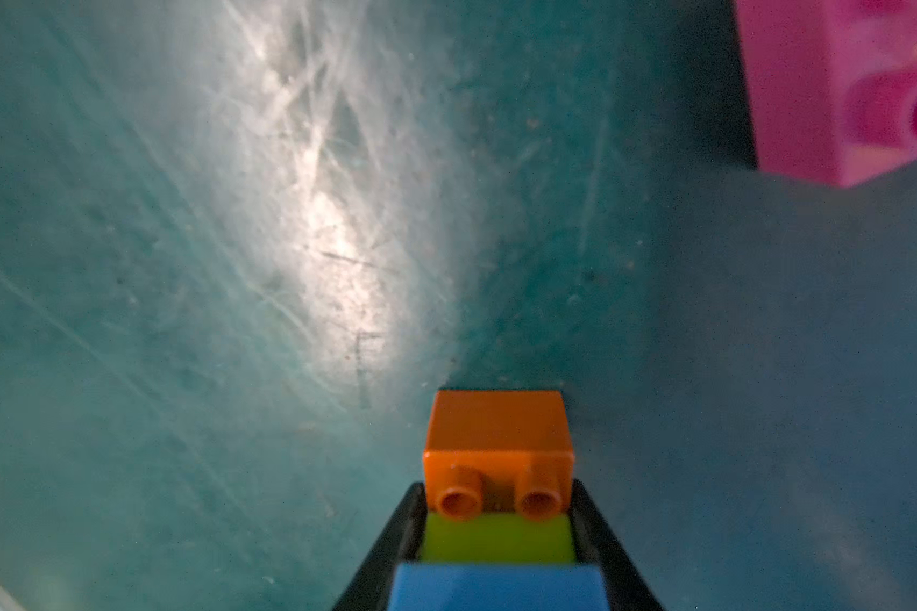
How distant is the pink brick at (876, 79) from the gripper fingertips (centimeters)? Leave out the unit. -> 10.5
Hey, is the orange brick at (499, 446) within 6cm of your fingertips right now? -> yes
